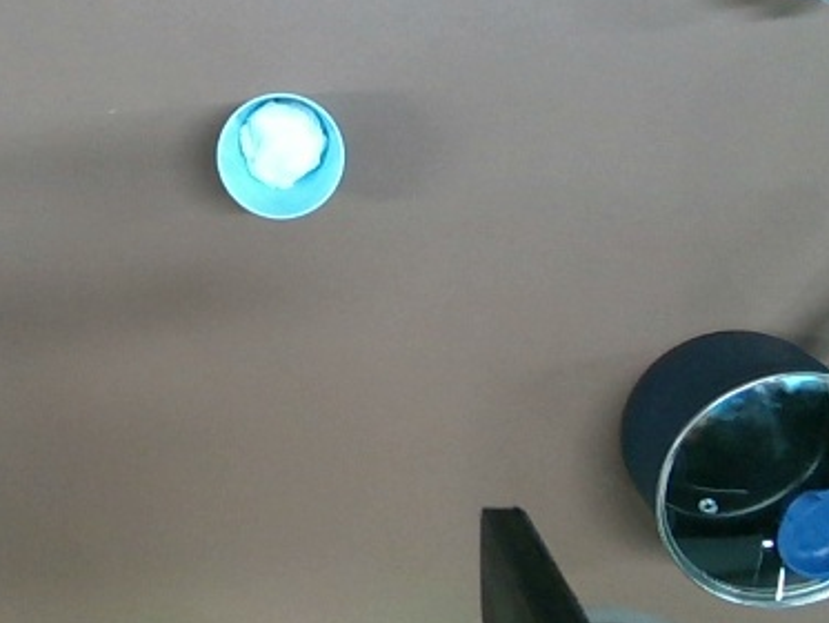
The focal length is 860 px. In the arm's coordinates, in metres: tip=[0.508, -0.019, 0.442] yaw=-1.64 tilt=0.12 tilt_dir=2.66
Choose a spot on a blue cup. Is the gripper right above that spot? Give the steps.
Blue cup: pixel (274, 203)
Spot straight below the gripper: (293, 159)
Error right in the image ≈ -0.012 m
Error up in the image ≈ -0.026 m
Image right, in the arm's axes = (cos(yaw), sin(yaw)) = (cos(-1.64), sin(-1.64)) = (-0.069, -0.998)
Image up, in the arm's axes = (-sin(yaw), cos(yaw)) = (0.998, -0.069)
Move = error right × image right + error up × image up = -0.012 × (-0.069, -0.998) + (-0.026) × (0.998, -0.069) = (-0.025, 0.014) m
Goal = tip + move = (0.508, -0.019) + (-0.025, 0.014) = (0.483, -0.005) m
Distance to move = √((-0.025)² + 0.014²) = 0.029 m
Lined up (within 0.02 m)? 0.029 ≥ 0.02, so no
